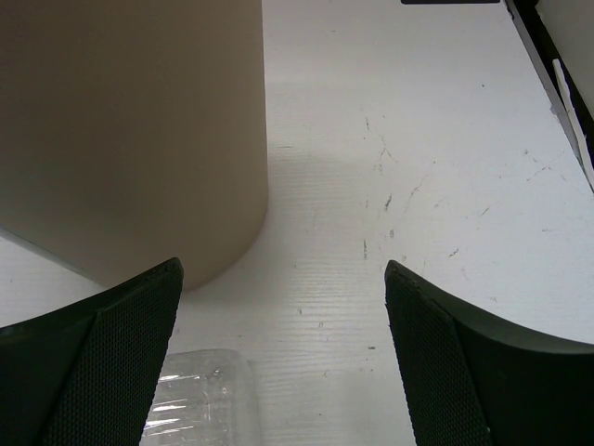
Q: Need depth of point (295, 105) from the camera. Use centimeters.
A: About 32.8 centimeters from the camera.
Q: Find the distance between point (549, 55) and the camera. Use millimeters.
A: It's 420 millimeters away.
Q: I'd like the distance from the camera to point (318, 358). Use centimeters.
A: Around 23.0 centimeters.
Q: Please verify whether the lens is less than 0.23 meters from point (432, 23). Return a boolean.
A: false
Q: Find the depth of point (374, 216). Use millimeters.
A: The depth is 276 millimeters.
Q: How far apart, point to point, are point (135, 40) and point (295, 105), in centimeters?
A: Estimated: 24.4 centimeters.
